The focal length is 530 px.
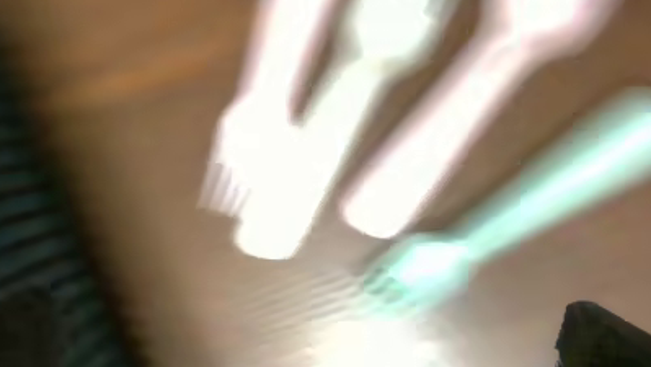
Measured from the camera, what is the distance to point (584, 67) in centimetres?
22.1

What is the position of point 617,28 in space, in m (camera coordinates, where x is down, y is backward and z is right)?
(-0.064, -0.215, 0.120)

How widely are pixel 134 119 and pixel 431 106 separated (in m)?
0.14

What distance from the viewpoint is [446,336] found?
256 mm

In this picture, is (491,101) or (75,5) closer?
(491,101)

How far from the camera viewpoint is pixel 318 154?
0.812 feet

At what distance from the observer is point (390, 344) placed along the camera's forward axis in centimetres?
26.1

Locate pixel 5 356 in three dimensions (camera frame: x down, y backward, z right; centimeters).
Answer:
(2.6, -7.9, -4.8)

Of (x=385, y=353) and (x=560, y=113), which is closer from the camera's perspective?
(x=560, y=113)

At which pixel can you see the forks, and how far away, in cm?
(421, 271), 25.1 cm

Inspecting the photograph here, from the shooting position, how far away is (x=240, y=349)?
0.906 feet

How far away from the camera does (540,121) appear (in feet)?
0.75

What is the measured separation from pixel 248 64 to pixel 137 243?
0.11m

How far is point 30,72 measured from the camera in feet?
0.87

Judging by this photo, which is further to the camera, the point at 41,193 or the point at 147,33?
the point at 41,193

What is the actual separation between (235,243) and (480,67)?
0.466 ft

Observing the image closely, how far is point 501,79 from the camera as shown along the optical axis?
0.745 ft

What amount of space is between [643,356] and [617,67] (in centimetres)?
17.6
